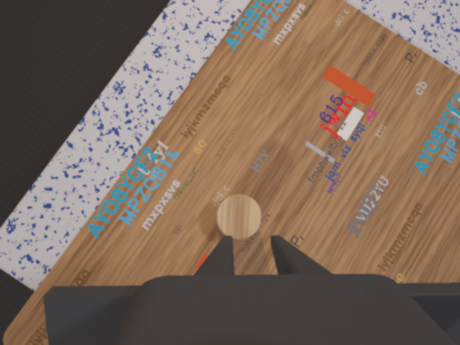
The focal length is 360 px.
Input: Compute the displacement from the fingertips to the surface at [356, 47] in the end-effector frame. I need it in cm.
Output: Right: 13.1 centimetres, up: 11.8 centimetres and forward: 26.3 centimetres
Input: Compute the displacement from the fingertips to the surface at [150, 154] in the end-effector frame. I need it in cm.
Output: Left: 8.7 centimetres, up: 0.7 centimetres and forward: 21.1 centimetres
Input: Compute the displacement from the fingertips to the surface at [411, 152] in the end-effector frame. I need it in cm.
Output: Right: 18.3 centimetres, up: 0.7 centimetres and forward: 22.6 centimetres
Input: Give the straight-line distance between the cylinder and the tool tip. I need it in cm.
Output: 16.5 centimetres
